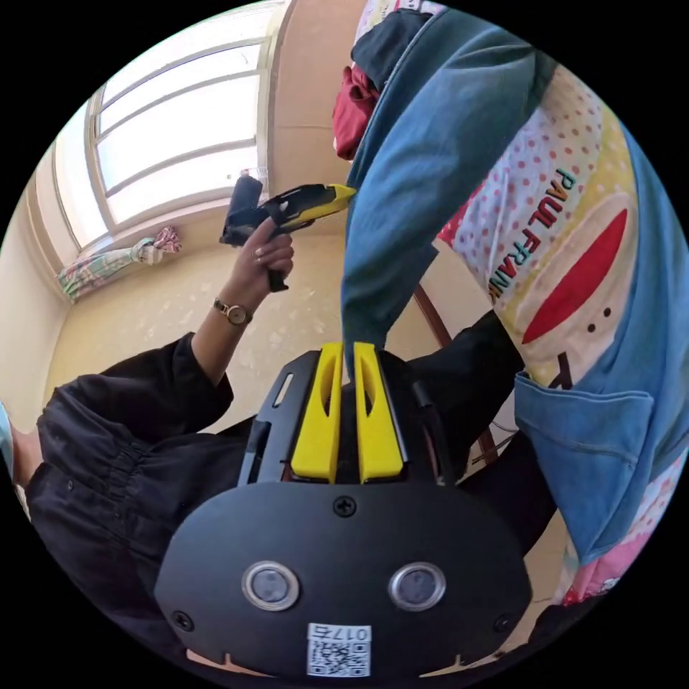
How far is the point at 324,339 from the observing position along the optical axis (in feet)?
3.258

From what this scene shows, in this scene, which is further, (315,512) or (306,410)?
(306,410)

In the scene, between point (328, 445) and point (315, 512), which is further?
point (328, 445)

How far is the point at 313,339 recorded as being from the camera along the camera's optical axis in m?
0.977

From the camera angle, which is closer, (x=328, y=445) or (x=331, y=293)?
(x=328, y=445)

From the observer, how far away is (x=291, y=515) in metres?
0.042

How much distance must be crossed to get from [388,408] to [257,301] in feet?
0.892

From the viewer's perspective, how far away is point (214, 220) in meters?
1.031

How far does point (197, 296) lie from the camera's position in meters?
1.026

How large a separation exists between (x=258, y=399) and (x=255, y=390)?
0.041 meters

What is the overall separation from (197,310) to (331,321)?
801 millimetres

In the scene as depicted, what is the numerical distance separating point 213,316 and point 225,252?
1309 mm

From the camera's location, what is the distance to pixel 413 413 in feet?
0.252

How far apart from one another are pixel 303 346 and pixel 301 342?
0.84 inches

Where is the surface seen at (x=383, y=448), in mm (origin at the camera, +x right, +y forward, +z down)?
(15, 65, 34)

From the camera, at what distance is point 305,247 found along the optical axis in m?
1.294

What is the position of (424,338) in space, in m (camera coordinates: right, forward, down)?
(0.533, 1.234, -0.087)

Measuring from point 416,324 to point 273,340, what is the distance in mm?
902

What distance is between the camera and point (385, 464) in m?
0.061

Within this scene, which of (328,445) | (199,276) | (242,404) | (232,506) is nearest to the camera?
(232,506)

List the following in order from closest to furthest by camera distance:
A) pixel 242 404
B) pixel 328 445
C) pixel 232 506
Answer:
pixel 232 506 → pixel 328 445 → pixel 242 404

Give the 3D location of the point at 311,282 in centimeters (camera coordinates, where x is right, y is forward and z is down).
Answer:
(-18.2, 114.0, -41.0)

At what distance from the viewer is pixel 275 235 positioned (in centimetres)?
25.4
